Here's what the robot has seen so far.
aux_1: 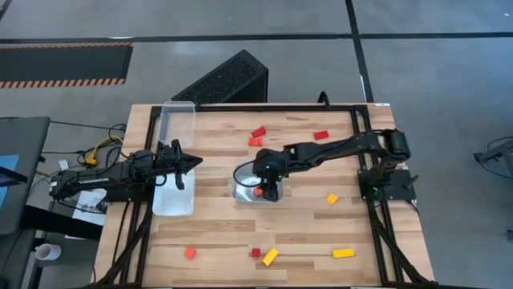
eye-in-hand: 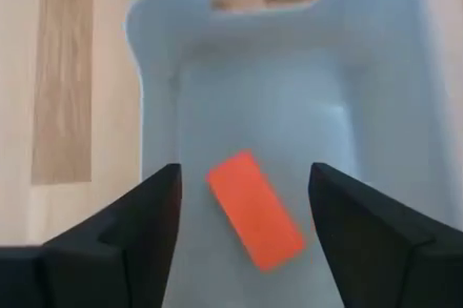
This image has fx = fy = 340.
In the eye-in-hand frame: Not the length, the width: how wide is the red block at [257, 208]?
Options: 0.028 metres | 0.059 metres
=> 0.028 metres
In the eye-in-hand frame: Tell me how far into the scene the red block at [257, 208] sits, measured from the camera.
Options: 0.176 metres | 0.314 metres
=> 0.176 metres
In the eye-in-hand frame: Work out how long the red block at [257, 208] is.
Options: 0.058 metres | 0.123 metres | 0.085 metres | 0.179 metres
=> 0.058 metres
